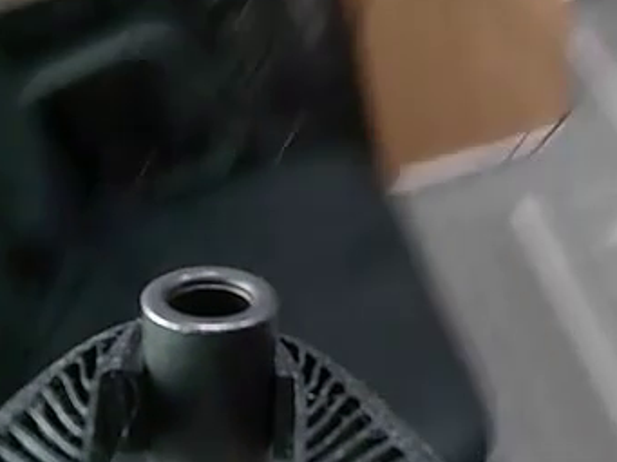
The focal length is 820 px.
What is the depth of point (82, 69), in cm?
71.8
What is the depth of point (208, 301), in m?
0.133
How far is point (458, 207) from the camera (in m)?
1.294
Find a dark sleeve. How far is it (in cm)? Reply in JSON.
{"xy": [210, 424], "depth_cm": 12.3}
